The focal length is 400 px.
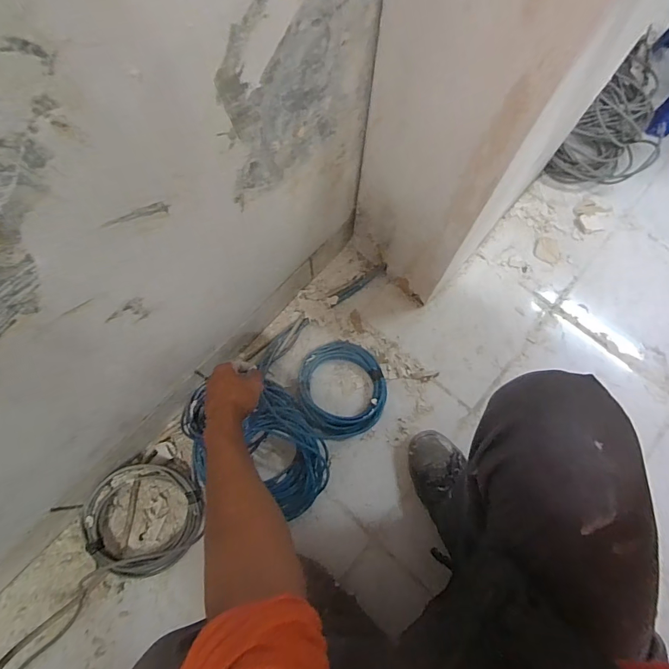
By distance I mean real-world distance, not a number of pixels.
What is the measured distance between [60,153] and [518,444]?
1.384 feet

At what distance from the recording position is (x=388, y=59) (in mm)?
466

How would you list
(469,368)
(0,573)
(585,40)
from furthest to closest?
(469,368)
(0,573)
(585,40)

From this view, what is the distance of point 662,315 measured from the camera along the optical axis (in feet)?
2.818

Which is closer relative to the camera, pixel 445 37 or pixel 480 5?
pixel 480 5

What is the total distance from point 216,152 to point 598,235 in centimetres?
88.9

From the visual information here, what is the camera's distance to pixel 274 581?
359mm

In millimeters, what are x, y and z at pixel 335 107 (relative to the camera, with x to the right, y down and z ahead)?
(1, -286, 499)

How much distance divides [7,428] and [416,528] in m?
0.623

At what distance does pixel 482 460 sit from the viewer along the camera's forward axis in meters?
0.388

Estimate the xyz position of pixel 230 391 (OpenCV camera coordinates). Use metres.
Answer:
(-0.144, 0.079, 0.549)

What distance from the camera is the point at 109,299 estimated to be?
411 mm

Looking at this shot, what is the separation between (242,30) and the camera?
1.068ft

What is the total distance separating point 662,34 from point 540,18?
46.84 inches

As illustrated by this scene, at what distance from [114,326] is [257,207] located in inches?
8.79

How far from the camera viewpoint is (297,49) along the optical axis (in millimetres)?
386

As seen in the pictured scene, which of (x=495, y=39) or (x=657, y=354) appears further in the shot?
(x=657, y=354)

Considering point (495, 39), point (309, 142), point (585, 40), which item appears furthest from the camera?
point (309, 142)

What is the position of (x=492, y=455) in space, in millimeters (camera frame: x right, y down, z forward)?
(149, 115, 375)

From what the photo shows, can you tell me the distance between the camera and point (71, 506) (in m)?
0.639

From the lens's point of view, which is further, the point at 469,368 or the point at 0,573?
the point at 469,368

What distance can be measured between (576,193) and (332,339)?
27.23 inches

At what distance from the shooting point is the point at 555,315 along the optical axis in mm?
850
